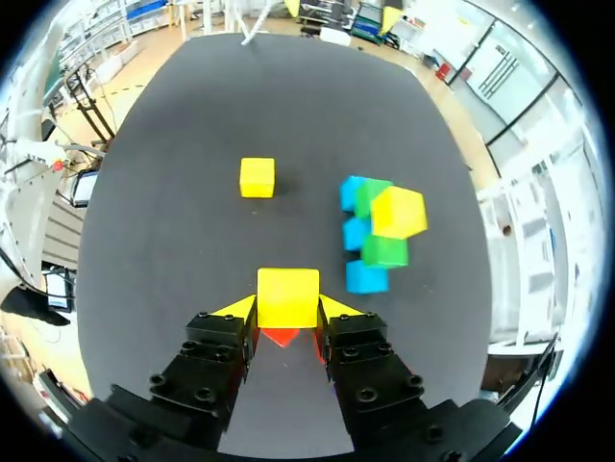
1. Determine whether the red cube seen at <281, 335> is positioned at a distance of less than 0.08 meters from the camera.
no
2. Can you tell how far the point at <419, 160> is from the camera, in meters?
Roughly 0.271 meters.
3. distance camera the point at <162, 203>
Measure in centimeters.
Roughly 18.6 centimeters.
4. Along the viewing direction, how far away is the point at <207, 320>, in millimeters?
It's about 81 millimeters away.
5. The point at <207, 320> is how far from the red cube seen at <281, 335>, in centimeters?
I'd say 8.1 centimeters.
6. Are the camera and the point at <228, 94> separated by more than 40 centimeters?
no
